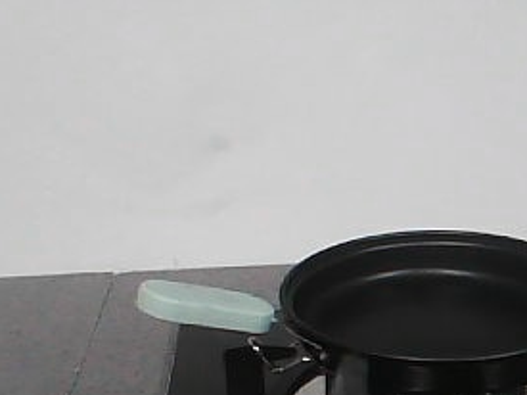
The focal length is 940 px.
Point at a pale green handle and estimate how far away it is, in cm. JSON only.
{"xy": [202, 305], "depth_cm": 42.7}
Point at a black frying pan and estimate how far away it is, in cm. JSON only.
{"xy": [453, 311], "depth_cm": 54.6}
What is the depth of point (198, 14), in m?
0.70
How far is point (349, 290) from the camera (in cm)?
55.0
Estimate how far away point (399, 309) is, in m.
0.55
